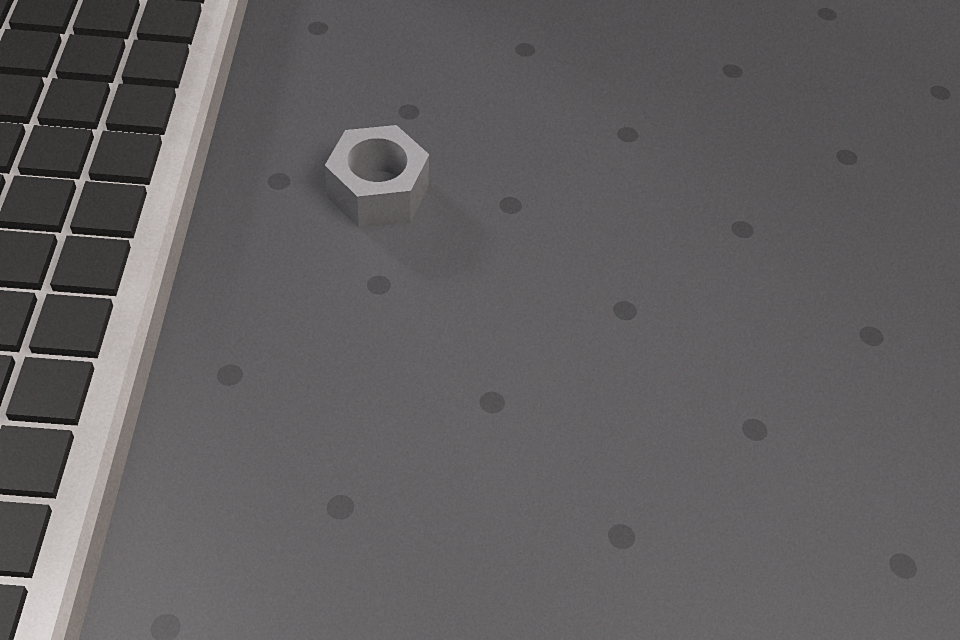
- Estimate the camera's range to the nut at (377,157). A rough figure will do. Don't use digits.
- Thirty-four centimetres
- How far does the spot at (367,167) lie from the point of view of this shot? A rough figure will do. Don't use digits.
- Thirty-four centimetres
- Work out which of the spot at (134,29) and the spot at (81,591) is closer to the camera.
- The spot at (81,591)
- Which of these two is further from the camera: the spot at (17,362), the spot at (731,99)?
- The spot at (731,99)
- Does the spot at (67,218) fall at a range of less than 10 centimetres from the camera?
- No
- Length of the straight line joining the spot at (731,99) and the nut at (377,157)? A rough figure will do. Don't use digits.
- Twelve centimetres
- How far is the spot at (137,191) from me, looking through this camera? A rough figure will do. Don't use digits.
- Thirty-one centimetres
